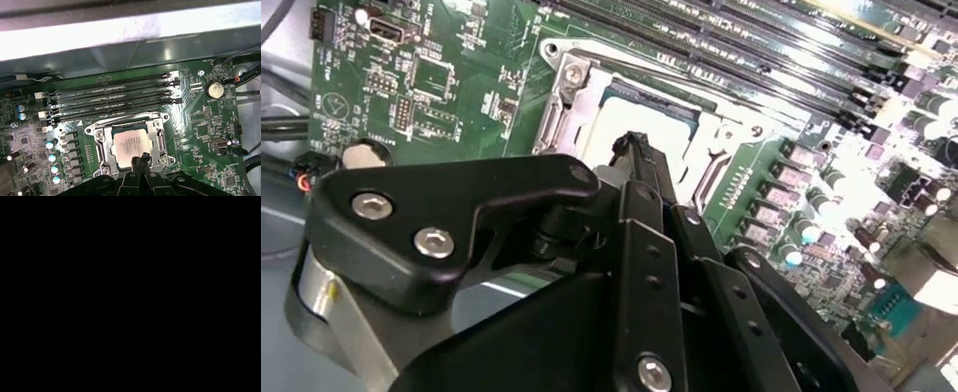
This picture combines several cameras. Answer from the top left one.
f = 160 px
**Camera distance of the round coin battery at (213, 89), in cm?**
19.8cm

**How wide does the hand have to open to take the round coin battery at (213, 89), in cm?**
2.4cm

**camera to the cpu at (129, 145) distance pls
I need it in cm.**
19.1cm

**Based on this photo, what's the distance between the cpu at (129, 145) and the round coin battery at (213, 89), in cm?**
12.3cm

